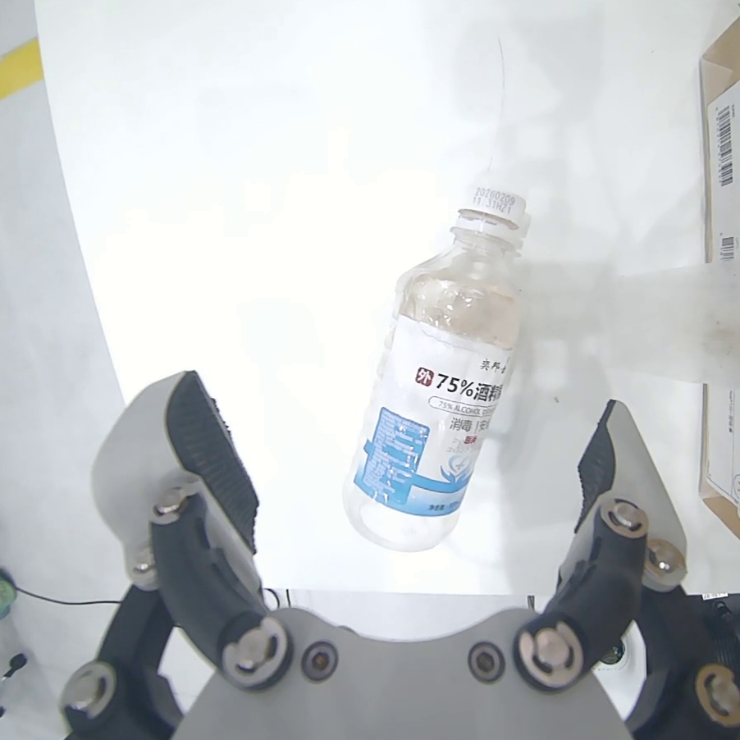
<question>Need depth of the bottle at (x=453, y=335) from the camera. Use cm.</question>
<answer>16.6 cm</answer>
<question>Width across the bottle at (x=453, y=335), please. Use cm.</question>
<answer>6.0 cm</answer>
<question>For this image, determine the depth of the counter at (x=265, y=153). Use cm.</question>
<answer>21.8 cm</answer>
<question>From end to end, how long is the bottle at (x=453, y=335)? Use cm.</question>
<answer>17.4 cm</answer>
